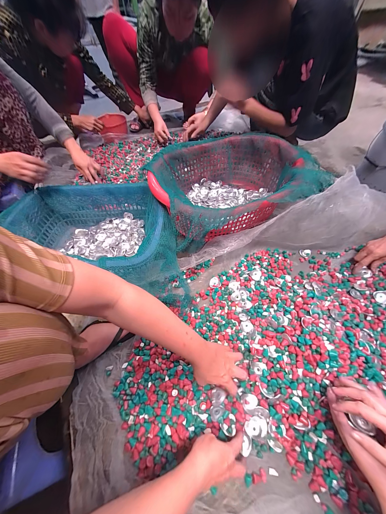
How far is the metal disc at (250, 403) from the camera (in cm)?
40.9
